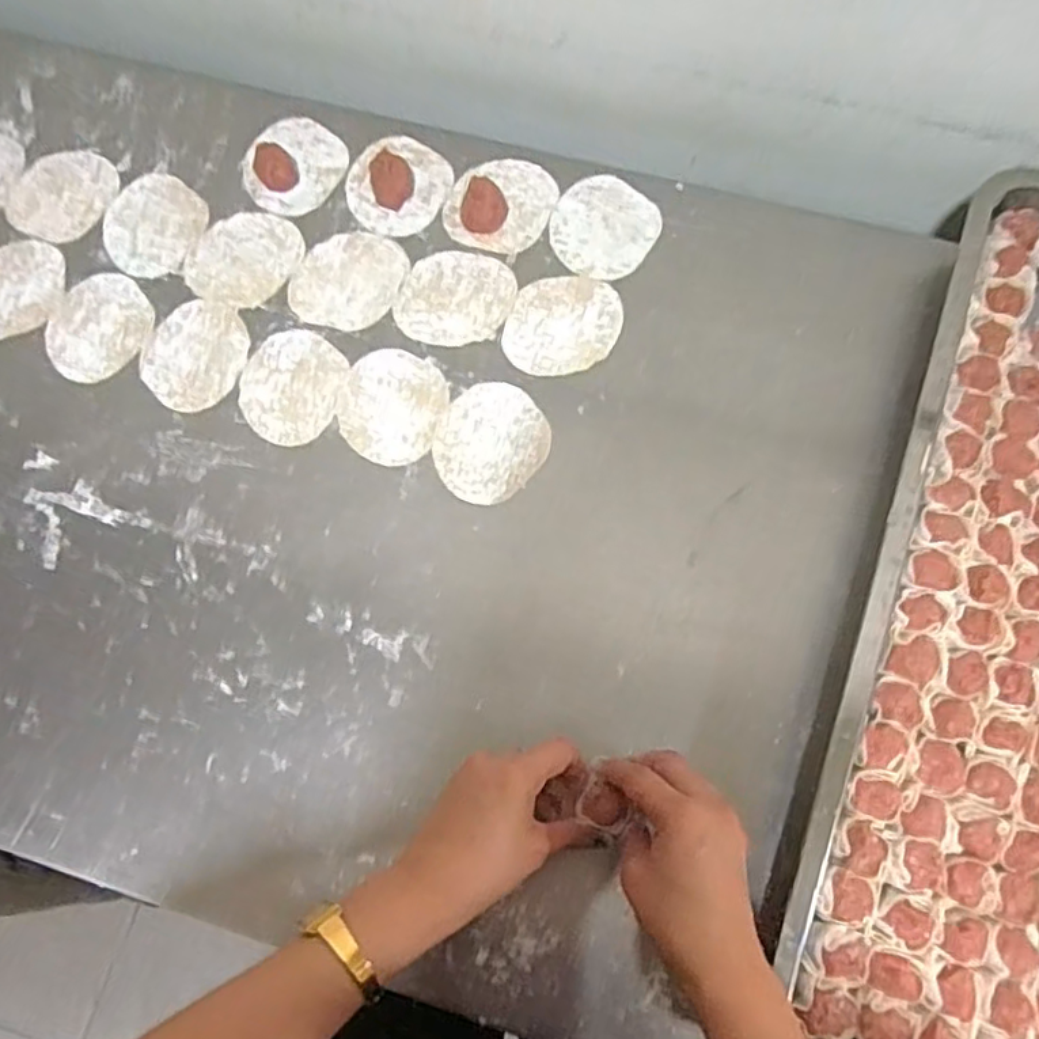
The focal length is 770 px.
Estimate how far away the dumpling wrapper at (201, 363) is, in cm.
58.0
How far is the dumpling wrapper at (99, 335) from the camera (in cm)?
58.9
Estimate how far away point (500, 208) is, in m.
0.58
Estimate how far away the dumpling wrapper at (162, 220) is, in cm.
60.7
